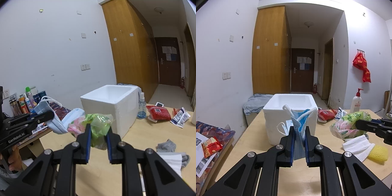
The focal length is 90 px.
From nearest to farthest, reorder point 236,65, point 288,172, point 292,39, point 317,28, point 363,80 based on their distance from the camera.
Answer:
1. point 288,172
2. point 236,65
3. point 363,80
4. point 317,28
5. point 292,39

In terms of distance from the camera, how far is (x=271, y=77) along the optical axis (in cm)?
170.2

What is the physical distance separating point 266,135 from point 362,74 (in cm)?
198.8

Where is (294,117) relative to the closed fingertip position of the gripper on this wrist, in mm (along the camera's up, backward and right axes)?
(21, 18, -6)

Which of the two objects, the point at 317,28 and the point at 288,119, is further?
the point at 317,28

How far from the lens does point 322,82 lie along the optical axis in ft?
10.75

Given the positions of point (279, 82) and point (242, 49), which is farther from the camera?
point (279, 82)

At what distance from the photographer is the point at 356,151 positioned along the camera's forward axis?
9.57 inches

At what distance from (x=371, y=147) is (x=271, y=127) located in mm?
391

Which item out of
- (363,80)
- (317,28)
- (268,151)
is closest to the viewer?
(268,151)

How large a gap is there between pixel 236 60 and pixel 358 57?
6.868ft

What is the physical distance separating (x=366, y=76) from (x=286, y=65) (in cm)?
204.1

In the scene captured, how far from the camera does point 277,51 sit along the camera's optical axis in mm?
1550

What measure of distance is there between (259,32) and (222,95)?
139.9 cm

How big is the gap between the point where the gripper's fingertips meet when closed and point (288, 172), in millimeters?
196

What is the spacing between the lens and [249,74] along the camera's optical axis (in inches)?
62.96

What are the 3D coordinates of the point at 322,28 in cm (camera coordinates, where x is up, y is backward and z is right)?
(233.6, -231.9, 87.5)

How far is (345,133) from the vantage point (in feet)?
0.41

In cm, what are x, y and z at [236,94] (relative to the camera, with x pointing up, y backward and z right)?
(6.2, -121.5, -86.7)

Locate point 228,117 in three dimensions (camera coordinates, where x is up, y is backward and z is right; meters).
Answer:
(-0.241, -0.995, -0.878)

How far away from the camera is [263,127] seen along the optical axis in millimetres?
442

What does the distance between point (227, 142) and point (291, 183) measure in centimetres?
32.2

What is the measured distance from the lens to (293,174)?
20.4 cm

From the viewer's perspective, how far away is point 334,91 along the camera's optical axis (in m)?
2.20

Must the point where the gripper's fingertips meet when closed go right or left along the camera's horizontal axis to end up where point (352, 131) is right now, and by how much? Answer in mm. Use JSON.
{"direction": "right", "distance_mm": 92}

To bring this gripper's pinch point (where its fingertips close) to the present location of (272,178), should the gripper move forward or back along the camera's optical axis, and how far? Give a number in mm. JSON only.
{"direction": "back", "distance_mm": 85}

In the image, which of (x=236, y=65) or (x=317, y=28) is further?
(x=317, y=28)
